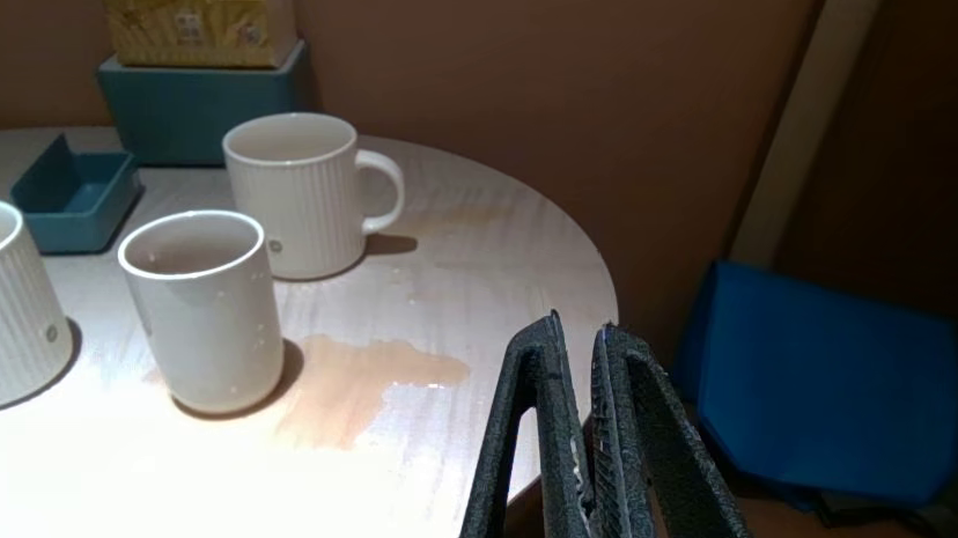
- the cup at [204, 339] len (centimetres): 11.6
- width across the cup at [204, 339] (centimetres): 6.9
